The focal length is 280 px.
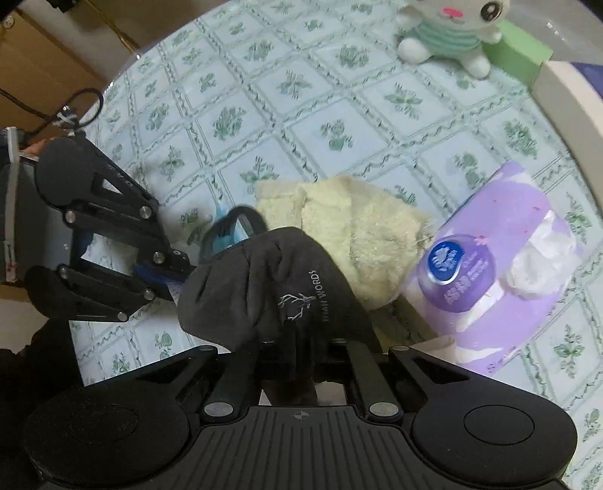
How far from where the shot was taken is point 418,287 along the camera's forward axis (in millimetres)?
147

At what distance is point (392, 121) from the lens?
0.24 metres

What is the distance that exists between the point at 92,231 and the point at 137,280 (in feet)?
0.14

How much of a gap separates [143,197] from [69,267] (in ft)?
0.23

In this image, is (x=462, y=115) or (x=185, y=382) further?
(x=462, y=115)

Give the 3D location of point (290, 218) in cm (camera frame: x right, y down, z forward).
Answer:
(-0.7, -3.0, 20.2)

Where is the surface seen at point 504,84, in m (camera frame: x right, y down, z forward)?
(0.242, -0.209, 0.218)

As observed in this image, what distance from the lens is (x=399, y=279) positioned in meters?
0.15

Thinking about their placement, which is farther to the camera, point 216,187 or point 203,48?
point 203,48

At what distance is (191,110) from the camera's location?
31.1 cm

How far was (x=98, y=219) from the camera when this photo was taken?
127 millimetres

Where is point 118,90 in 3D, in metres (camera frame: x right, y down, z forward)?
(-0.351, -0.329, 0.386)

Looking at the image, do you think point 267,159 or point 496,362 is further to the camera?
point 267,159

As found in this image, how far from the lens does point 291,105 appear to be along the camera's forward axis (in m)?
0.27

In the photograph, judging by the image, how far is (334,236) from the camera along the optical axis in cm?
20.1

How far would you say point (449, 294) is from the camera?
140 mm

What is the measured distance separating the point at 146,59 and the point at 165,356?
20.94 inches

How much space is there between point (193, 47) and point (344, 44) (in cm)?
26.0

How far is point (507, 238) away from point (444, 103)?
0.19m

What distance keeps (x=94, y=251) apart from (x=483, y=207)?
43.0 centimetres

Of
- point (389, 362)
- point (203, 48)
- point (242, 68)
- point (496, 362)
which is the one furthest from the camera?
point (203, 48)

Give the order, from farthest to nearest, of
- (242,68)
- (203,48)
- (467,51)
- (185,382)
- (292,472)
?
(203,48), (242,68), (467,51), (185,382), (292,472)

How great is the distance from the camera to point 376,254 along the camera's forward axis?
16.0cm
